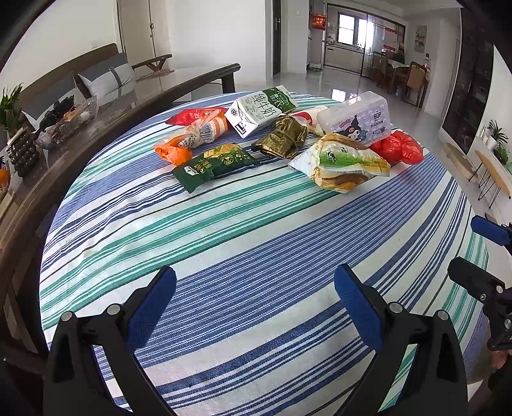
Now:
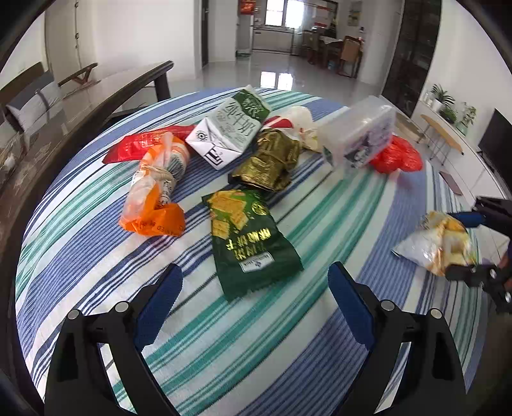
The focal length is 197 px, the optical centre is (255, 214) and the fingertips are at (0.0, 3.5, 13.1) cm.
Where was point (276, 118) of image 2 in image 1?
[298, 111]
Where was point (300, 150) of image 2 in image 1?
[307, 133]
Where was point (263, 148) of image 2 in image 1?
[279, 128]
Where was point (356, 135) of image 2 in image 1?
[344, 117]
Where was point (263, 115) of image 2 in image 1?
[288, 107]
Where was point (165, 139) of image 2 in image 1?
[211, 113]
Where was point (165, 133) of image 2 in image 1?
[213, 111]
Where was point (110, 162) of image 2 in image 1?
[171, 124]
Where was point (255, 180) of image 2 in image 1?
[272, 149]
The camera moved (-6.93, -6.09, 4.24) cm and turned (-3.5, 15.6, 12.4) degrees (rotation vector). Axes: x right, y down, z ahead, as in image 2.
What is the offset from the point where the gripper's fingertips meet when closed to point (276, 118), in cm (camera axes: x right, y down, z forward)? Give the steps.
In image 1: (298, 111)
Lens distortion: significant, but it mostly cancels in the depth
Without the rotation = (298, 111) rotated by (3.5, -15.6, -12.4) degrees = (220, 95)
Parallax in x = 220 − 276 = -56 px
Pixels from centre = 220 − 255 = -35 px
Depth = (focal length × move right − pixels from centre × move ahead) / parallax = (197 × (-6.93) − (-35) × 4.24) / (-56) = (-1365.21 − (-148.4)) / (-56) = -1216.81 / (-56) = 21.7 cm
Right of the camera ≈ 2.5 cm
Down from the camera ≈ -11.6 cm
From the fingertips = (right, down, depth) − fingertips = (2.5, -11.6, 21.7) − (0.0, 3.5, 13.1) = (2.5, -15.1, 8.6) cm
Between the fingers? no
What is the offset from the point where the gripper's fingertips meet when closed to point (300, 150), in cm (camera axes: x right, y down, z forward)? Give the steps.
In image 1: (307, 133)
Lens distortion: small
Without the rotation = (307, 133) rotated by (3.5, -15.6, -12.4) degrees = (233, 117)
Parallax in x = 233 − 300 = -67 px
Pixels from centre = 233 − 255 = -22 px
Depth = (focal length × move right − pixels from centre × move ahead) / parallax = (197 × (-6.93) − (-22) × 4.24) / (-67) = (-1365.21 − (-93.28)) / (-67) = -1271.93 / (-67) = 19.0 cm
Right of the camera ≈ 4.5 cm
Down from the camera ≈ -6.6 cm
From the fingertips = (right, down, depth) − fingertips = (4.5, -6.6, 19.0) − (0.0, 3.5, 13.1) = (4.5, -10.1, 5.9) cm
Between the fingers? no
